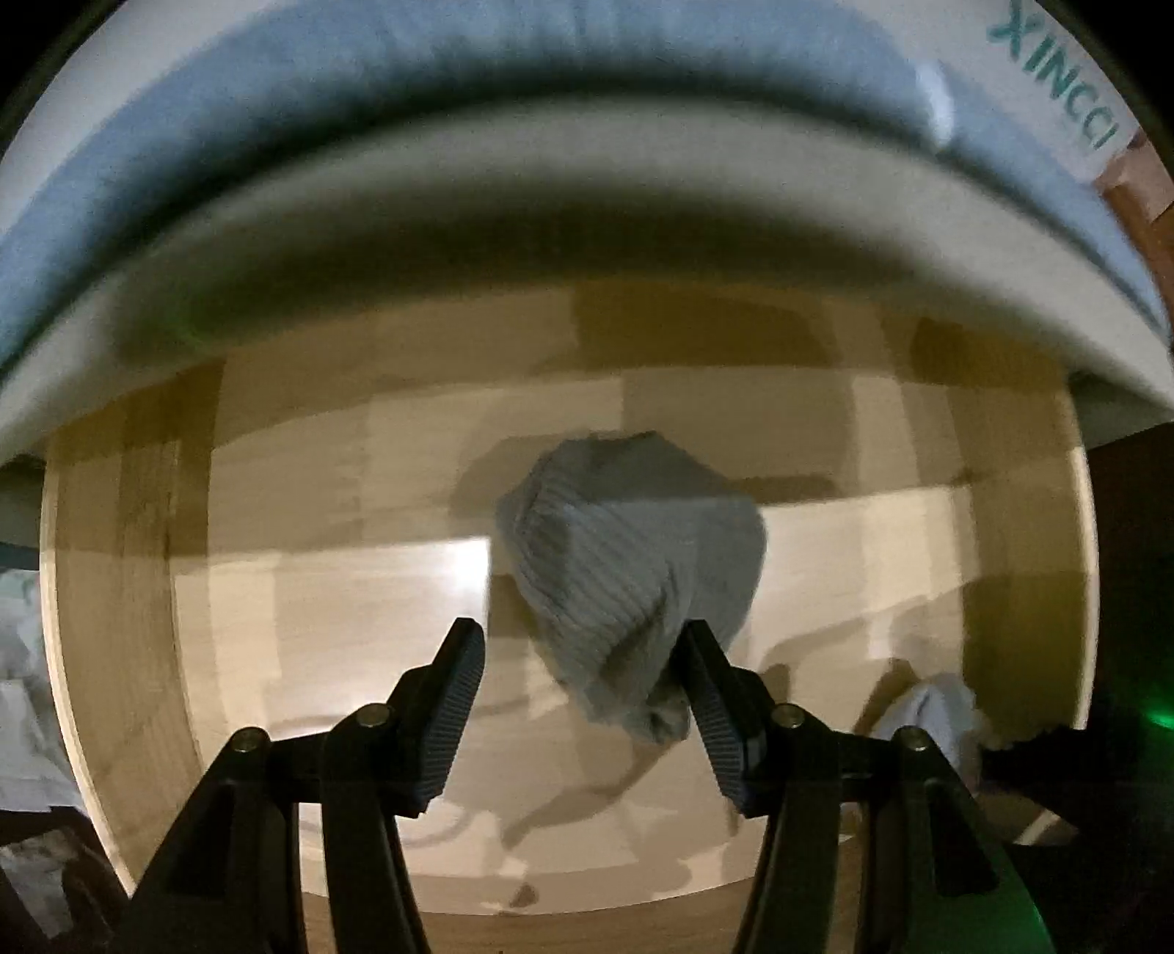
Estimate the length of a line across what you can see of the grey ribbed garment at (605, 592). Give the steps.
True size ≈ 7.7 cm
Opposite edges: (561, 680), (678, 448)
Size in the image = √((678 - 561)² + (680 - 448)²) = 260 px
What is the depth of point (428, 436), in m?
0.157
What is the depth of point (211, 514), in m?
0.146
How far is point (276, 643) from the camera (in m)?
0.142
